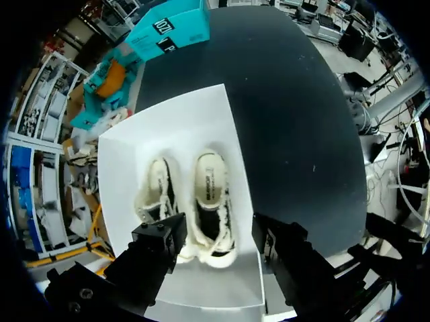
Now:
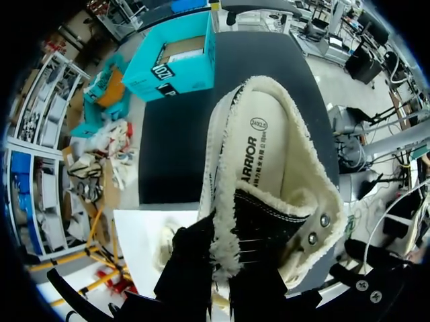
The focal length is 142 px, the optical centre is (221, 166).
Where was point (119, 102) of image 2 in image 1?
[119, 91]
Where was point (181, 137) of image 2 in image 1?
[179, 76]
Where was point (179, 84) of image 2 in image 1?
[178, 38]
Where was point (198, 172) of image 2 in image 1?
hidden
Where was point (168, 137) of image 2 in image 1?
[166, 78]
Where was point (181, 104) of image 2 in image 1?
[179, 55]
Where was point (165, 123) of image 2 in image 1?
[164, 69]
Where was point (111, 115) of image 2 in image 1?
[111, 105]
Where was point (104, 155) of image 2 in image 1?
hidden
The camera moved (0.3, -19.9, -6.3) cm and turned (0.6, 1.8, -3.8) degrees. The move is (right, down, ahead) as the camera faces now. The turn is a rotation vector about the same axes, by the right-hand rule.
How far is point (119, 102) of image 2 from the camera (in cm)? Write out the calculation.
Match in image 1: (119, 91)
Lens distortion: too large to triangulate
Depth ≈ 117.5 cm
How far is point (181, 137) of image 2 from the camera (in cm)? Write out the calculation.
Match in image 1: (179, 76)
Lens distortion: too large to triangulate
Depth ≈ 43.1 cm
